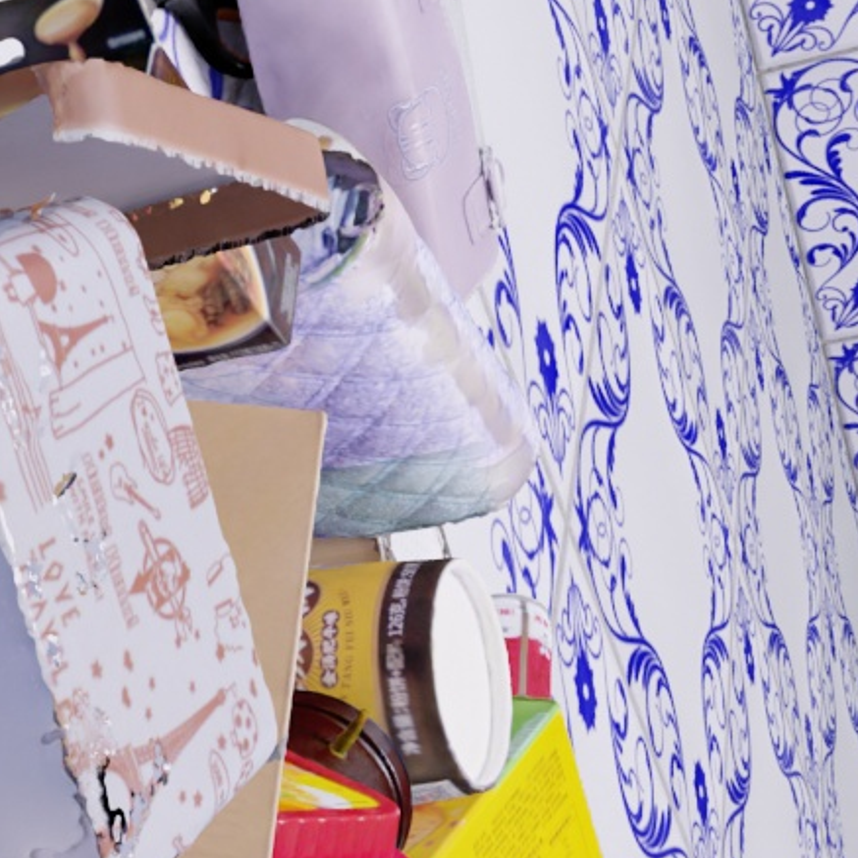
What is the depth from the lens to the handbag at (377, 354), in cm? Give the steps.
Opposite edges: (304, 125), (490, 513)
Real size across the view ≈ 17.1 cm
Size in pixels = √((490 − 304)² + (513 − 125)²) = 430 px
Focal length ≈ 1800 px
Depth = focal length × real size / size in pixels = 1800 × 17.1 / 430 = 71.6 cm
